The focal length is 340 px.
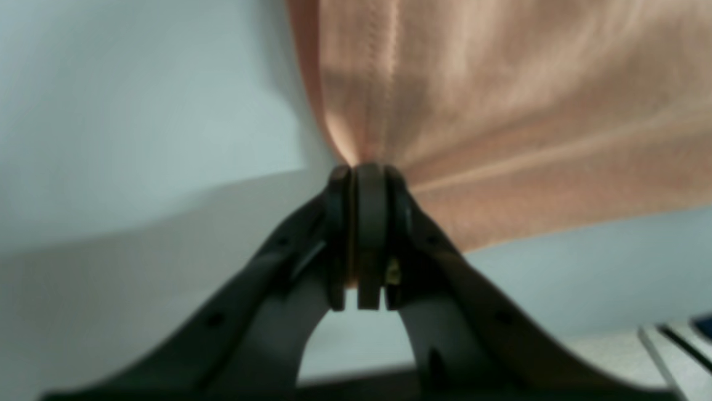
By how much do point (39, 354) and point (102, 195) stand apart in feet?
0.29

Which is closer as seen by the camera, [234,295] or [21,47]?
[234,295]

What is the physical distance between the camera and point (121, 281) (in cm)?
13.2

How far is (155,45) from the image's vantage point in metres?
0.10

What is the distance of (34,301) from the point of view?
5.47 inches

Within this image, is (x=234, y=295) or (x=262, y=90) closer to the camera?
(x=234, y=295)

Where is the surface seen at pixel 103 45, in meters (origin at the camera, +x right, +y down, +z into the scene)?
(-0.078, -0.048, 0.106)

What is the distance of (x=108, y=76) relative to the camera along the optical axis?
0.356 feet

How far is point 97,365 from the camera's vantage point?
148mm

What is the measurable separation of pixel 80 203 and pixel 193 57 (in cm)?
7.1

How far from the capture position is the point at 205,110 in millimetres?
108

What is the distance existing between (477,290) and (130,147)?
118 millimetres

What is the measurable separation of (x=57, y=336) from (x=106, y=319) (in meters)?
0.03

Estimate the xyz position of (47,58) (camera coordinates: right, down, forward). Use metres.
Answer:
(-0.099, -0.045, 0.109)

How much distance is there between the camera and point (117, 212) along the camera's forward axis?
12.3 cm

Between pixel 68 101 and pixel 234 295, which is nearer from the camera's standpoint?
pixel 234 295

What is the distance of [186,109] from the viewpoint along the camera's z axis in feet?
0.36

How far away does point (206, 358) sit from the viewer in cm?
5.4

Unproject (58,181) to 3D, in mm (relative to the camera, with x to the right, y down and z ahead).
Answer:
(-107, -7, 122)

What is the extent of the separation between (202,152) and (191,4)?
0.04 metres

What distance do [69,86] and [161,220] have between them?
51 millimetres
